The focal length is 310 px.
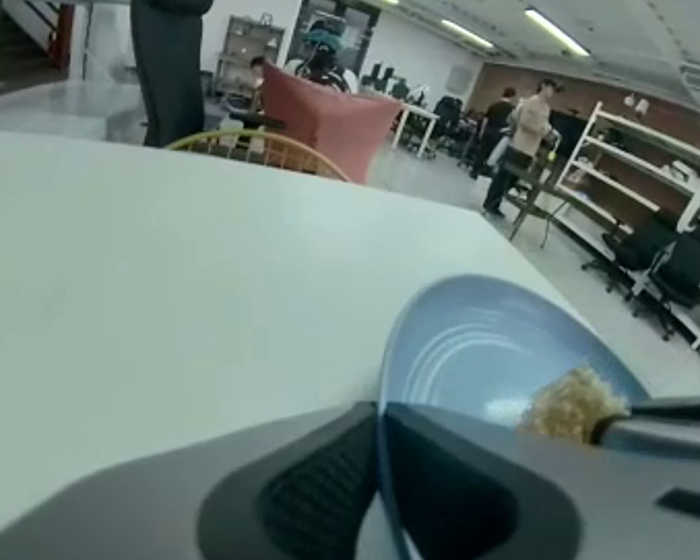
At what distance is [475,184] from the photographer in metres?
4.340

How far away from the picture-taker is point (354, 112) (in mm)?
1188

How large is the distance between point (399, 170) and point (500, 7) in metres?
3.177

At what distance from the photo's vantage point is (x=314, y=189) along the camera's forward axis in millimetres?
386

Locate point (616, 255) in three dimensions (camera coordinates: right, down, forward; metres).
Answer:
(2.974, -0.231, 2.795)

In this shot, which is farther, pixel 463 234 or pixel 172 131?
pixel 172 131

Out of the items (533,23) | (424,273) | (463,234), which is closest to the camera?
(424,273)

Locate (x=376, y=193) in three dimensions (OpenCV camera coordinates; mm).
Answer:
(38, -126, 441)

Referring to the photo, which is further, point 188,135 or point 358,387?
point 188,135

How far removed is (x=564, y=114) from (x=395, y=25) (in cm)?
333.8

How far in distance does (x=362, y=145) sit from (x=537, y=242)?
2.742 m

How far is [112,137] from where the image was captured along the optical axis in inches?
30.90

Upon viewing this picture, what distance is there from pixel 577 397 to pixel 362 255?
225 millimetres

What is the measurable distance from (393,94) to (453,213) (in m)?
5.176

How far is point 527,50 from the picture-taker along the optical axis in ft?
14.048

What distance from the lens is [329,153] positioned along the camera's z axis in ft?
4.523

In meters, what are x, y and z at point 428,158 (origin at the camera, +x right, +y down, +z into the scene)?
(1.269, -1.998, 4.770)

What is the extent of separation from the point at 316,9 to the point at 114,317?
21.080ft

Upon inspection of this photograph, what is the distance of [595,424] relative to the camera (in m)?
0.097

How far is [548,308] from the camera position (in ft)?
0.687

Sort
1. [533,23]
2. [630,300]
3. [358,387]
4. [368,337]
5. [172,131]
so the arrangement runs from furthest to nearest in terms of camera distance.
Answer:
[533,23], [630,300], [172,131], [368,337], [358,387]

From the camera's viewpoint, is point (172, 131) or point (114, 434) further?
point (172, 131)

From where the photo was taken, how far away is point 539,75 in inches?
168.61
